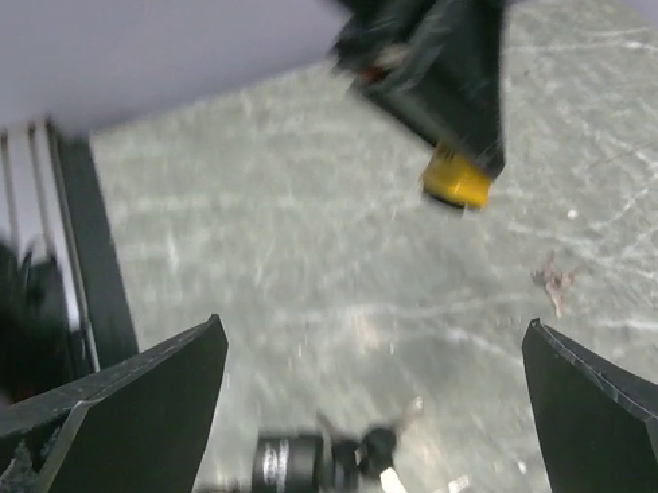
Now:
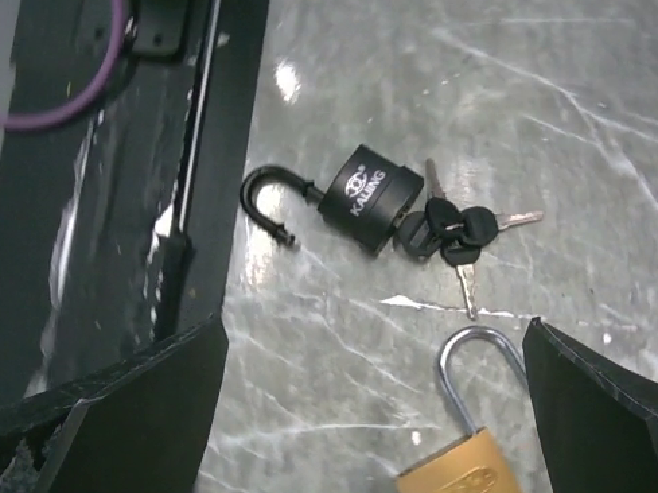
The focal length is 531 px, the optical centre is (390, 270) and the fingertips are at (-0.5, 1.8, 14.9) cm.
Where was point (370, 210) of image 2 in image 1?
[291, 478]
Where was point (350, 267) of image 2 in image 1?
out of view
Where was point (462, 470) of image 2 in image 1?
out of view
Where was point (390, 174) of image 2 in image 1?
[292, 442]
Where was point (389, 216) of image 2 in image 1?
[308, 472]
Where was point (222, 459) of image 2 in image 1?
out of view
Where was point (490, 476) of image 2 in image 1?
out of view
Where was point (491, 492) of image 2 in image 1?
out of view
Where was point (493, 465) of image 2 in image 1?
out of view
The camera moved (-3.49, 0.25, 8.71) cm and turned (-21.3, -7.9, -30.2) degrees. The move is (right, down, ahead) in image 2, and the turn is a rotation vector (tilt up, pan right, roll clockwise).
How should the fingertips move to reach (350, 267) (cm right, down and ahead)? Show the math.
Same point in image 1: out of view, so can't triangulate
Estimated depth ≈ 35.1 cm
Right of the camera = (x - centre x) × depth / focal length = (350 - 390) × 35.1 / 531 = -2.6 cm
Down from the camera = (y - centre y) × depth / focal length = (267 - 270) × 35.1 / 531 = -0.2 cm
From the fingertips = (right, down, depth) - fingertips = (-2.6, -0.2, 35.1) - (-0.5, 1.8, 14.9) = (-2.1, -2.0, 20.2) cm
Between the fingers? no
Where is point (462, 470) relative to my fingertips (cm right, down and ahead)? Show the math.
Same point in image 1: out of view, so can't triangulate
Estimated depth ≈ 32.1 cm
Right of the camera = (x - centre x) × depth / focal length = (462 - 390) × 32.1 / 531 = 4.4 cm
Down from the camera = (y - centre y) × depth / focal length = (470 - 270) × 32.1 / 531 = 12.1 cm
From the fingertips = (right, down, depth) - fingertips = (4.4, 12.1, 32.1) - (-0.5, 1.8, 14.9) = (4.9, 10.3, 17.2) cm
Between the fingers? no
